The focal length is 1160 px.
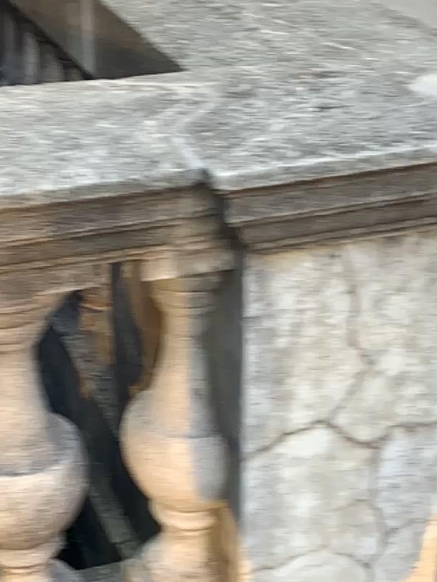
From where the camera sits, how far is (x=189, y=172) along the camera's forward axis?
131 centimetres

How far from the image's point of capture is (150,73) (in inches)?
64.9

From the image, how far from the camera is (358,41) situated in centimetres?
172

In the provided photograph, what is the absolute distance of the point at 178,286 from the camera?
5.26 ft

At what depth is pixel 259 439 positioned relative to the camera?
1.61 metres

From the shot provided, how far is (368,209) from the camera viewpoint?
4.75ft

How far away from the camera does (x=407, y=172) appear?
1.38 metres

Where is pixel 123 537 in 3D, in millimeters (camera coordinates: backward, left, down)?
(-1911, 159, 413)

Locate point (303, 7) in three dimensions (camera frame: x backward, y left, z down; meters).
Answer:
(-1.89, -0.13, -0.45)

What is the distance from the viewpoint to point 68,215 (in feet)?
4.30

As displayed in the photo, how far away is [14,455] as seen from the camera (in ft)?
5.16
